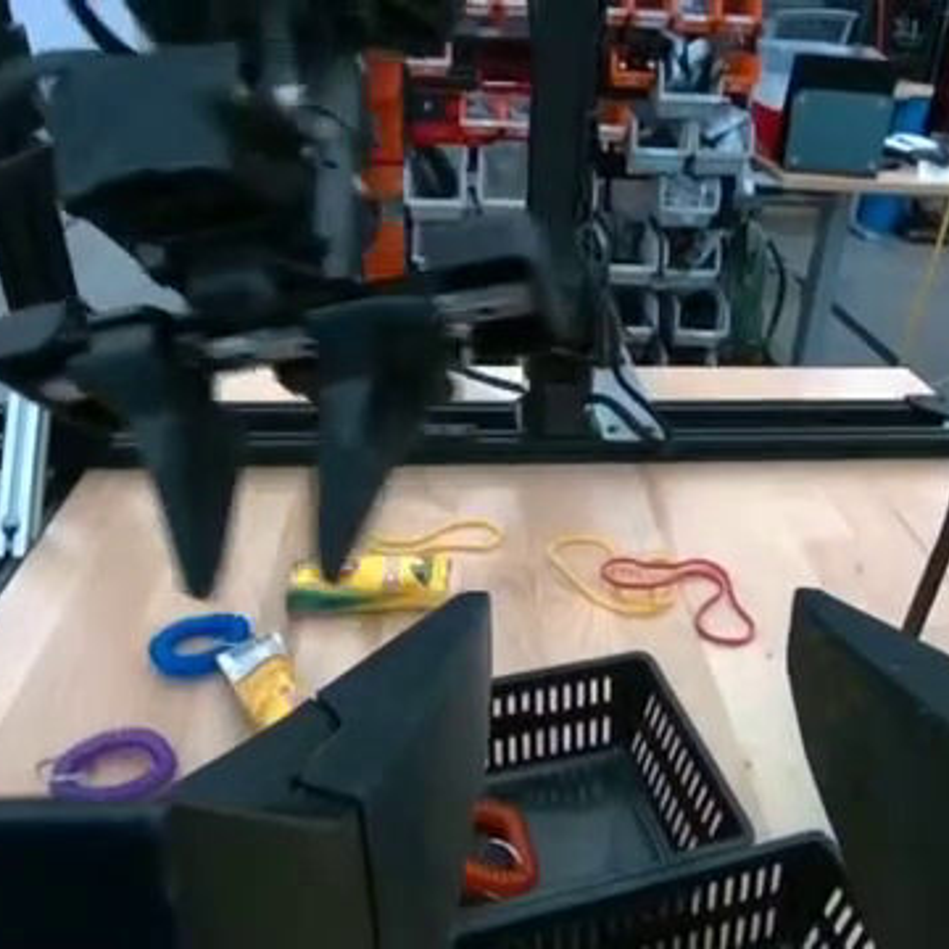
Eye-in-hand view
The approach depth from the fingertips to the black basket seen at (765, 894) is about 0.158 m.
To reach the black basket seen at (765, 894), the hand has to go right.
